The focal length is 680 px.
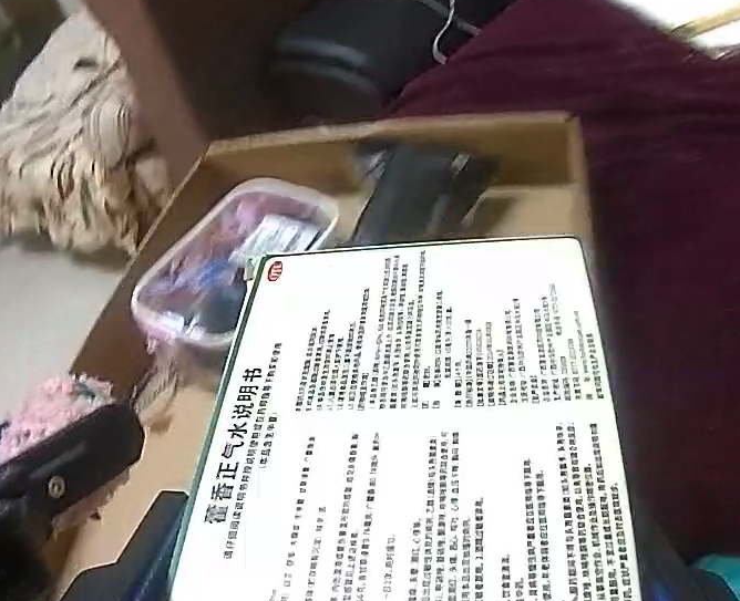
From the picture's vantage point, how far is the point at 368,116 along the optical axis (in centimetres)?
126.2

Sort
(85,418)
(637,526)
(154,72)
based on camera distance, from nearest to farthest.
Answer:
1. (637,526)
2. (85,418)
3. (154,72)

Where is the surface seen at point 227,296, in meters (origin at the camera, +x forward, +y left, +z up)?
(0.282, 0.060, 0.002)

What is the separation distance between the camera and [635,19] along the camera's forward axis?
1.446ft

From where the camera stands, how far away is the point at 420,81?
443 mm

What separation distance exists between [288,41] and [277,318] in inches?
50.18

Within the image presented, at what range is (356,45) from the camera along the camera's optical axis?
48.18 inches

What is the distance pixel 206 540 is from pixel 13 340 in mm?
2121

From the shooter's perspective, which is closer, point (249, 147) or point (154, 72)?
point (249, 147)

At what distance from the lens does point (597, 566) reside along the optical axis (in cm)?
8.5

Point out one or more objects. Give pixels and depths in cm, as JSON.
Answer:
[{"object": "medicine box", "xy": [429, 490], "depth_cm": 9.8}]

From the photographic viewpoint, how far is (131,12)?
44.07 inches

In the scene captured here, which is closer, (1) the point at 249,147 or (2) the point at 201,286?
(2) the point at 201,286

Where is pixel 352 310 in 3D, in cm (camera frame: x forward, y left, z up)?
(12.9, 0.3, -0.2)

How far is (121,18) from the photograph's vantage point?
3.752ft

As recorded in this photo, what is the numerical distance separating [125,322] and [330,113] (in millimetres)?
1076

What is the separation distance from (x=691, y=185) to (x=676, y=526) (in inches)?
7.00

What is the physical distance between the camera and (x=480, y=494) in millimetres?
97
